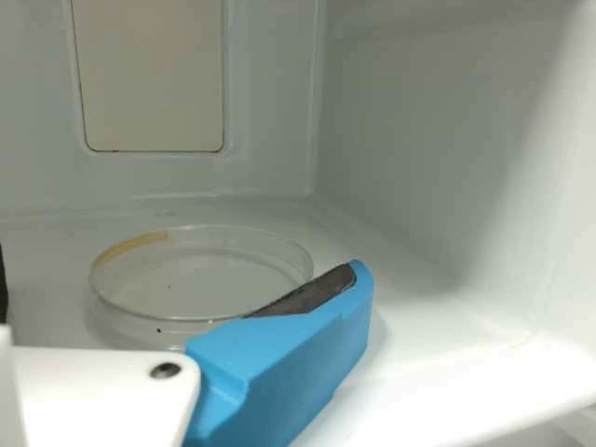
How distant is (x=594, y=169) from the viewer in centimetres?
14.6

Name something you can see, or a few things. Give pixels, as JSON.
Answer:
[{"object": "glossy white cabinet floor", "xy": [410, 340]}, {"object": "petri dish", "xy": [196, 269]}]
